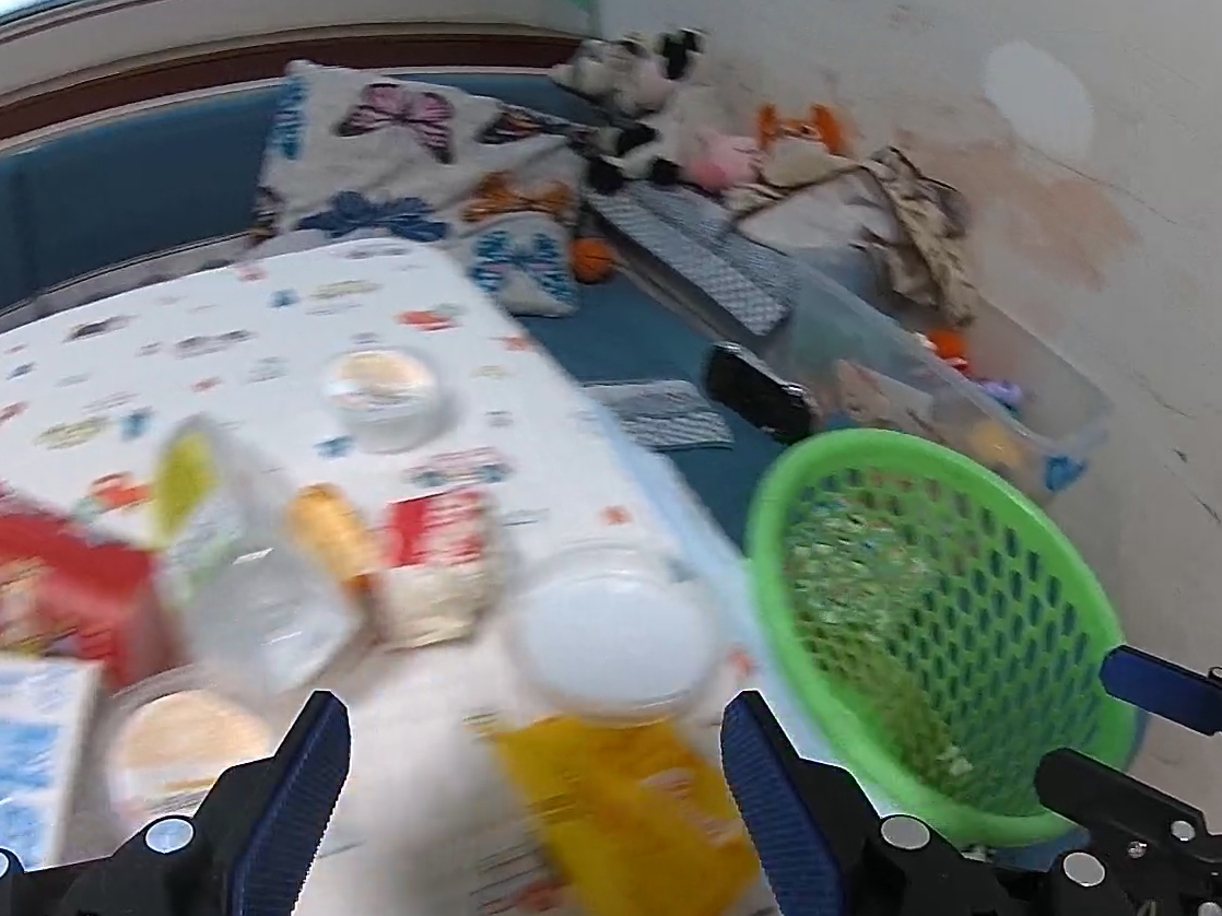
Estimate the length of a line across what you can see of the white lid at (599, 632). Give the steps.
Actual span ≈ 9.0 cm
Endpoints: (508, 632), (719, 632)
Span in the image = 719 - 508 = 211 px
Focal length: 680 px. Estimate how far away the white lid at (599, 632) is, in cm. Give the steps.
Depth = focal length · actual span / span in the image = 680 · 9.0 / 211 = 29.0 cm
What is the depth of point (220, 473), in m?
0.212
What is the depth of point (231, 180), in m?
0.983
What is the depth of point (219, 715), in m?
0.205
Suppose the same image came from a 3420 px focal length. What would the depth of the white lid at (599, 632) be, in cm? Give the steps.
Depth = focal length · actual span / span in the image = 3420 · 9.0 / 211 = 145.9 cm
